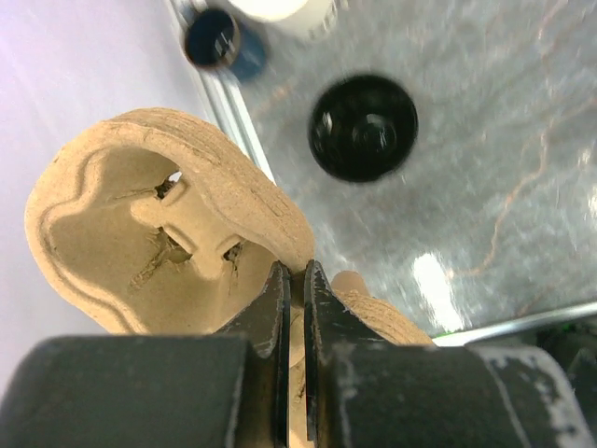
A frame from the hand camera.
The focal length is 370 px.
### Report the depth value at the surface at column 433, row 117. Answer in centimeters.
Around 37.7 centimeters.

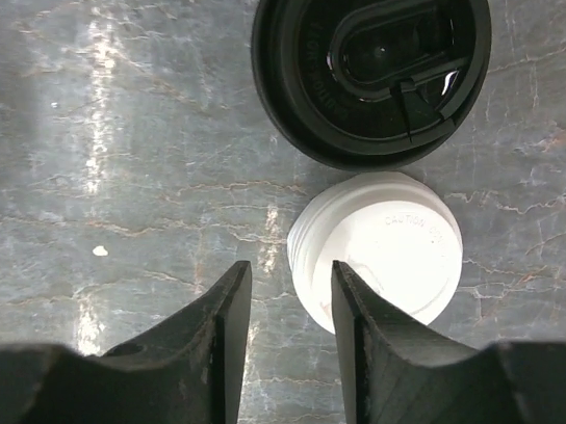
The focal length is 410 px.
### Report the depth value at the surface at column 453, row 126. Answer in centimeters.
Around 14.5 centimeters.

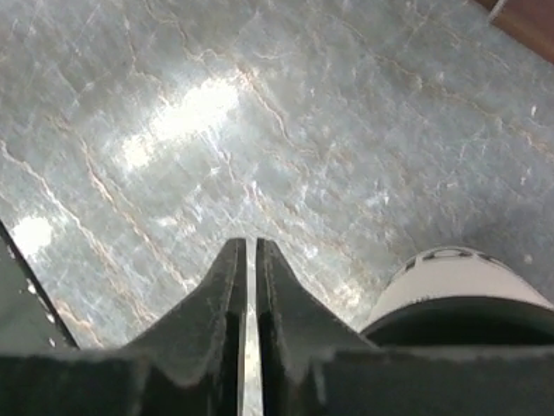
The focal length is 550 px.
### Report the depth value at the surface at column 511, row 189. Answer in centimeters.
Around 23.4 centimeters.

